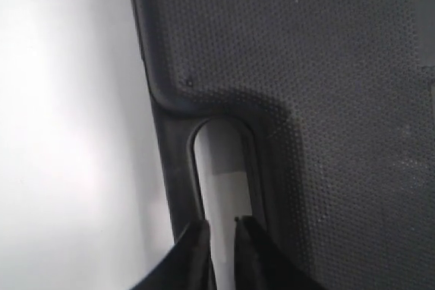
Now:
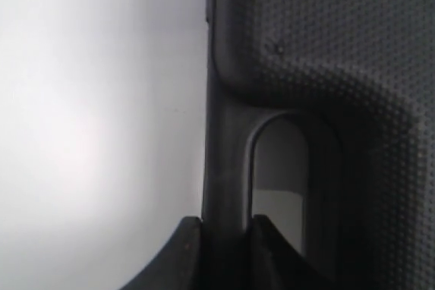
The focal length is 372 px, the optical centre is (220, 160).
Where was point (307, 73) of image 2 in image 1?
moved
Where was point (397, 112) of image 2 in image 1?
moved
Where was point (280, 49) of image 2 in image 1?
moved
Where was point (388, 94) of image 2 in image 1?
moved
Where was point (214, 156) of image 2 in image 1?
moved
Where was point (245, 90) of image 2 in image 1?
moved
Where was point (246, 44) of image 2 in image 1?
moved
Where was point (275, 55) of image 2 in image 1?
moved
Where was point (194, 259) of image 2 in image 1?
on the gripper
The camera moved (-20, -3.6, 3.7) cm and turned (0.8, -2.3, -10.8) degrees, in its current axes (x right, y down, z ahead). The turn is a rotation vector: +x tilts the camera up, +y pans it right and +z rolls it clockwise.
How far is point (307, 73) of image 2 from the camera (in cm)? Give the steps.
Match in image 1: it moved, so can't triangulate
Estimated depth ≈ 8.7 cm
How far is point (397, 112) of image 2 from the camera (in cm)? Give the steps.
Match in image 1: it moved, so can't triangulate
Estimated depth ≈ 8.8 cm
